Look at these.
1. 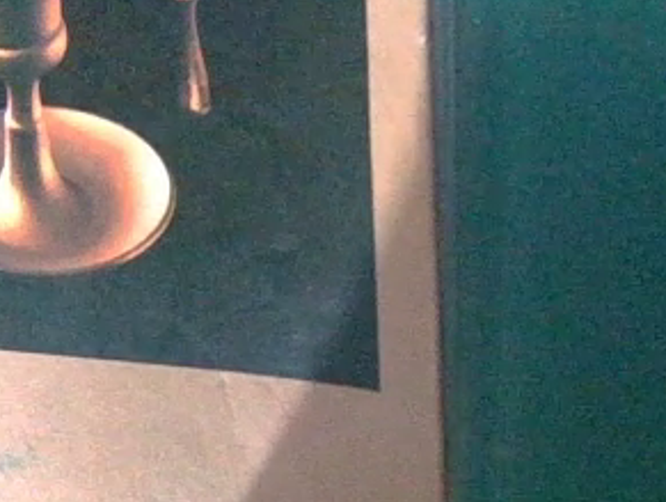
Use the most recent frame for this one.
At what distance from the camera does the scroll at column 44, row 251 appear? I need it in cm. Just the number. 9
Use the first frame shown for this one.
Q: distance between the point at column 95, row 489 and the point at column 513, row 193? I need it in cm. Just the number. 5
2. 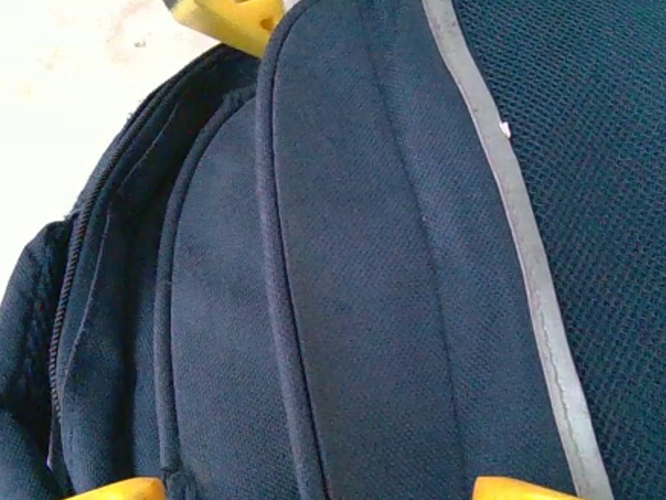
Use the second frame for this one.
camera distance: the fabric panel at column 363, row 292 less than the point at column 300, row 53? yes
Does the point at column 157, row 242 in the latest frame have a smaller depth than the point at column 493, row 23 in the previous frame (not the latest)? no
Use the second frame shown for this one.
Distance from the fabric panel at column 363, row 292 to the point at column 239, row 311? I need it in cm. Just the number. 3
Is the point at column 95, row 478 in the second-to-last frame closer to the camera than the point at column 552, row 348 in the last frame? yes
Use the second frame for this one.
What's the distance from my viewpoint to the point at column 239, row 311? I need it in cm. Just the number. 15
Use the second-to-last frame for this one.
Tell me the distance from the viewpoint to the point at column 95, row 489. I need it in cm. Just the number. 9
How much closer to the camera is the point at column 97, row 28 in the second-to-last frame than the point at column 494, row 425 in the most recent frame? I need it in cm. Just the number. 5
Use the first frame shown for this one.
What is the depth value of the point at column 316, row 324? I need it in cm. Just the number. 7
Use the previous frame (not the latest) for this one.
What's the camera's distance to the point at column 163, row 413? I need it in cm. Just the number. 8
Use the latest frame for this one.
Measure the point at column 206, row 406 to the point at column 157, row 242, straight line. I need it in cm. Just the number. 5
